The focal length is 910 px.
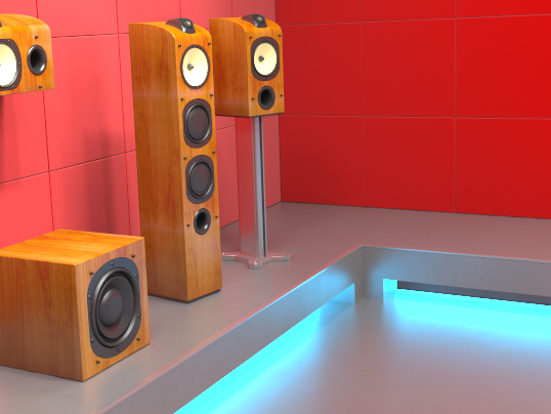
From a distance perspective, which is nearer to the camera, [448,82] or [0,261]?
[0,261]

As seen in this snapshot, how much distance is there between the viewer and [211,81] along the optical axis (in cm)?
337

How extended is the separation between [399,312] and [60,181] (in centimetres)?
159

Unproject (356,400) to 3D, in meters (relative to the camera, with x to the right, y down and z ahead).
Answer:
(0.27, 0.65, 3.13)

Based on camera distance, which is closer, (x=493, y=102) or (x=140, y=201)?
(x=140, y=201)

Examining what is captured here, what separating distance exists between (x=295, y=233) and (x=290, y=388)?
1.34 m

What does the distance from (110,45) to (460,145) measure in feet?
6.44

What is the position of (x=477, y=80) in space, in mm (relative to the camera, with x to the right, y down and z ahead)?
(1010, -635, 4622)

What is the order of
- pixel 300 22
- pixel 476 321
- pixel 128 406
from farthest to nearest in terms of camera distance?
pixel 300 22 → pixel 476 321 → pixel 128 406

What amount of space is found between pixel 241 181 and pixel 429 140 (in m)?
1.30

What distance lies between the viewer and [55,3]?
3.36 m

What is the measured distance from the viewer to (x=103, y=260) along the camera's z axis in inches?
107

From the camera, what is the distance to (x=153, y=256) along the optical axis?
11.3ft

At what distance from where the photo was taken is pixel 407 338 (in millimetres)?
3705

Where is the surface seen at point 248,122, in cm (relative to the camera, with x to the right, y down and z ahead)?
(-12, -36, 384)

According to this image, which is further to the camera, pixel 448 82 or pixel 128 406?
pixel 448 82

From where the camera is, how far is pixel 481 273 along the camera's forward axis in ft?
13.1

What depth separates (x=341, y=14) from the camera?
192 inches

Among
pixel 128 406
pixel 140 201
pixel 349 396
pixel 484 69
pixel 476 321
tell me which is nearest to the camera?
pixel 128 406

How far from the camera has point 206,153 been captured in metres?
3.39

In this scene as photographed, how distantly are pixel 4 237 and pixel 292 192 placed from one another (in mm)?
2281

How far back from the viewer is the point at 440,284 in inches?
160

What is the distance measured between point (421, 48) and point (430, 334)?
1.65 m
